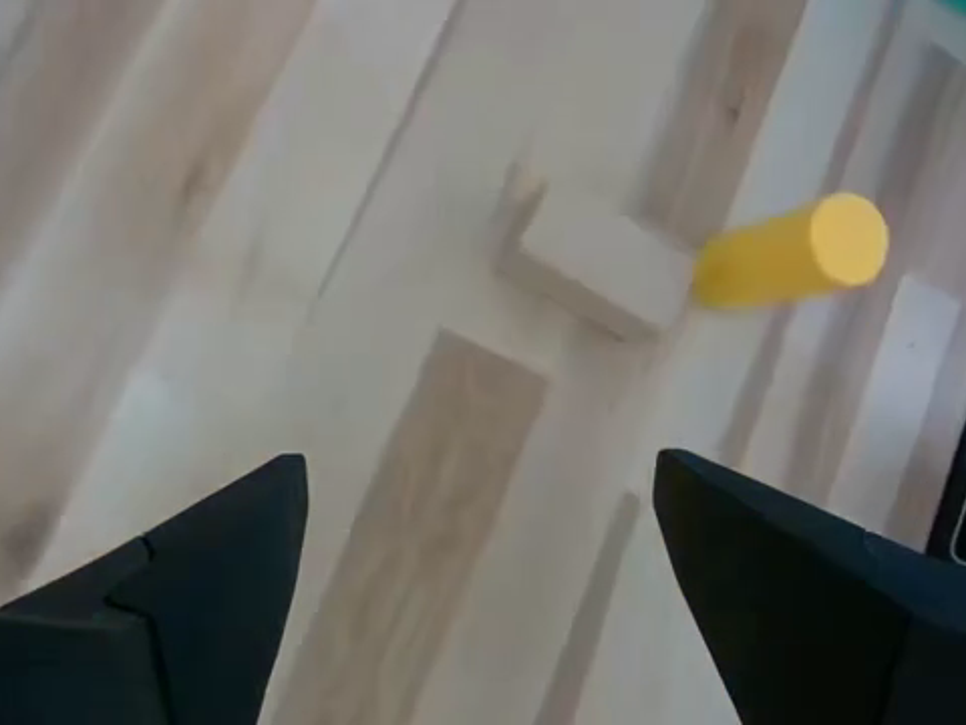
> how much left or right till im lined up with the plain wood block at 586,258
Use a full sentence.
Measured sideways from the fingers, the position of the plain wood block at 586,258 is 1.8 inches to the right.
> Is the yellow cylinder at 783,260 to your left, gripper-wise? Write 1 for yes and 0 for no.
0
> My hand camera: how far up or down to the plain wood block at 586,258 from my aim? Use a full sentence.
The gripper-frame vertical offset from the gripper line to the plain wood block at 586,258 comes out to 0.6 inches up.
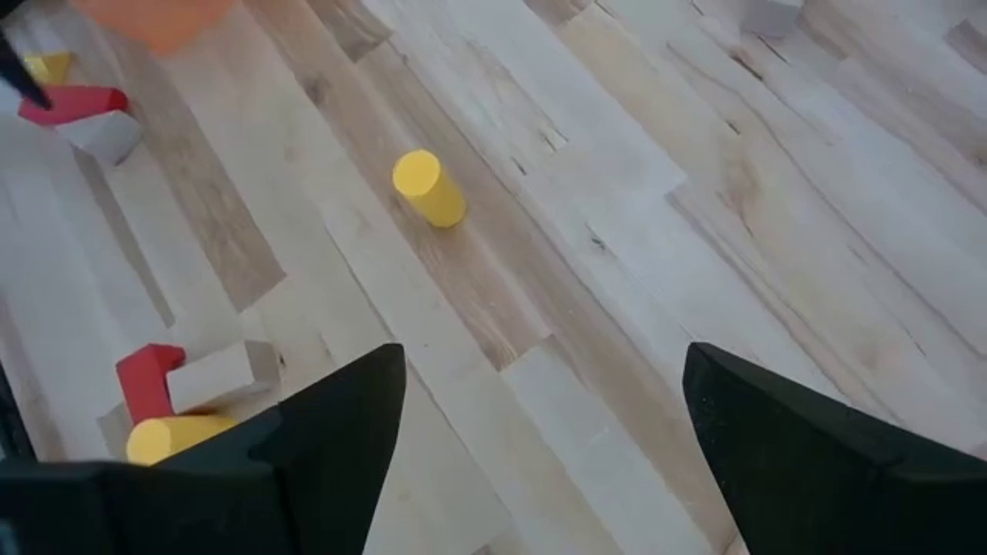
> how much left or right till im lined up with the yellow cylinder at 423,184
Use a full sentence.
Measured sideways from the fingers, the position of the yellow cylinder at 423,184 is 2.2 inches to the left.
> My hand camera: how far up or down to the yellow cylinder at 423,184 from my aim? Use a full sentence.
The gripper-frame vertical offset from the gripper line to the yellow cylinder at 423,184 comes out to 0.3 inches up.
